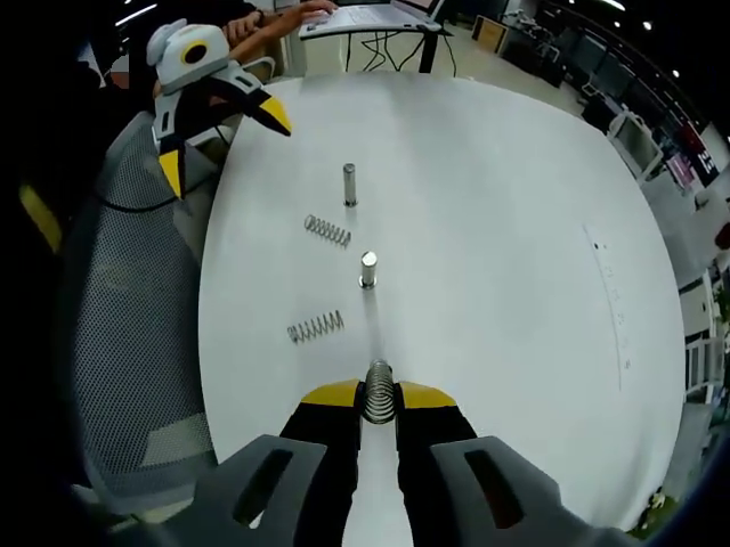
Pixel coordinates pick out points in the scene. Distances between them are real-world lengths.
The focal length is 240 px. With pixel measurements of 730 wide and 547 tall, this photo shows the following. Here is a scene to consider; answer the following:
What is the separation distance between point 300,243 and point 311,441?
21.6cm

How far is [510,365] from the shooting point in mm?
215

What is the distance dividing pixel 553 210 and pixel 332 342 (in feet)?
1.208

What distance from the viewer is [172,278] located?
0.213 metres

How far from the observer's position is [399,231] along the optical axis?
25.9 centimetres

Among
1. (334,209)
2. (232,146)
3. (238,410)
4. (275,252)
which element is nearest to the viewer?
(238,410)

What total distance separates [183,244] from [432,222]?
30.9cm

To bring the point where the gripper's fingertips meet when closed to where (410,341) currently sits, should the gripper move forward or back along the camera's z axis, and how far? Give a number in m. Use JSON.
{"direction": "forward", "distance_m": 0.096}

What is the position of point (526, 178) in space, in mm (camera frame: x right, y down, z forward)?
(244, -160, 308)

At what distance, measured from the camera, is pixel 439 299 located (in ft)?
0.775

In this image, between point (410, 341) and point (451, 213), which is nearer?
point (410, 341)

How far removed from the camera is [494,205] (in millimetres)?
281

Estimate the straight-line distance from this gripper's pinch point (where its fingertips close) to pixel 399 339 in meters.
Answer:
0.098

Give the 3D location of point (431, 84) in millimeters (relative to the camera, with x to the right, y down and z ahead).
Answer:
(126, -421, 392)

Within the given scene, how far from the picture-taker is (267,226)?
0.837 ft

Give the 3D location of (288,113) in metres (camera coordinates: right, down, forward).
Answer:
(-0.151, -0.289, 0.333)

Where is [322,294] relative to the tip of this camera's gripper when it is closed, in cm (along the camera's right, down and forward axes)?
(-5.5, -4.5, 10.7)

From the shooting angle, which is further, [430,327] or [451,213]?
[451,213]

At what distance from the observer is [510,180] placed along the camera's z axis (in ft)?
0.990

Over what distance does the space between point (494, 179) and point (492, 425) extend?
318mm

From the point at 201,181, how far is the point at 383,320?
0.997 ft

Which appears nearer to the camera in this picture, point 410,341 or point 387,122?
point 410,341

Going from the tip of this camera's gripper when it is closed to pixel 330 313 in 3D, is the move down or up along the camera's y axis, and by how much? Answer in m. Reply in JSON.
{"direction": "up", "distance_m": 0.027}

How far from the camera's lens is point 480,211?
276 mm

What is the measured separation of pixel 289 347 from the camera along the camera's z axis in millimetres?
214

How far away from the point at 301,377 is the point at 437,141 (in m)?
0.360

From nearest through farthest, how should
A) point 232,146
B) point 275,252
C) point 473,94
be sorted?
point 275,252, point 232,146, point 473,94
